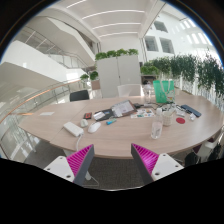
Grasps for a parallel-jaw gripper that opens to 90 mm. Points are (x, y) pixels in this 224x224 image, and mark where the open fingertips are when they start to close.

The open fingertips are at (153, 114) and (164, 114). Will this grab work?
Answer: Yes

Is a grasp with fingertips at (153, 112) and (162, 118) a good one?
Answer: Yes

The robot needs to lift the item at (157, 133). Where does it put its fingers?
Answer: [[152, 115], [165, 113]]

